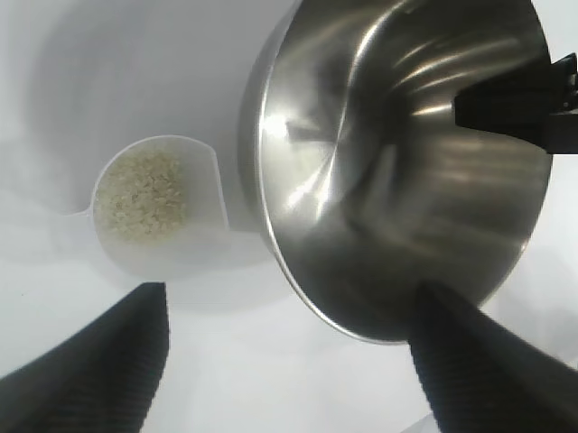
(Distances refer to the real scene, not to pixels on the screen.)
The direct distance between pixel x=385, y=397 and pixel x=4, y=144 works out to 353 mm.
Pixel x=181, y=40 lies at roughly 304 mm from the camera.
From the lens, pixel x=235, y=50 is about 321 mm away.
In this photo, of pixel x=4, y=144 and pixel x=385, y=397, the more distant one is pixel x=385, y=397.
